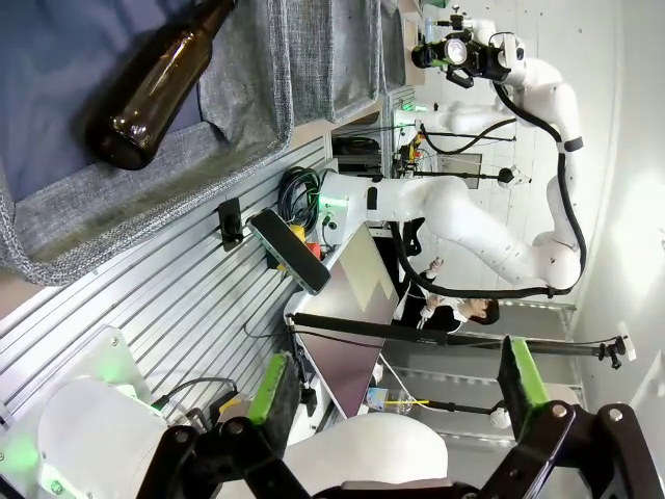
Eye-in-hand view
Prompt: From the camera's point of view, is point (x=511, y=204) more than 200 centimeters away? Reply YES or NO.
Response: YES

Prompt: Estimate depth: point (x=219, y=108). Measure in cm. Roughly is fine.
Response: Around 34 centimeters.

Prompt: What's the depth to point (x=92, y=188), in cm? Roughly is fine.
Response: Roughly 23 centimeters from the viewpoint.

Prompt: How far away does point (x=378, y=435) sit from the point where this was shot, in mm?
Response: Around 266 millimeters.

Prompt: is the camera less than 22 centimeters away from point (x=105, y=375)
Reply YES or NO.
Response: NO

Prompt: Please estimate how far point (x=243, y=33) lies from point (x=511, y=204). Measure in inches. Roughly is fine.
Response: About 131 inches apart.

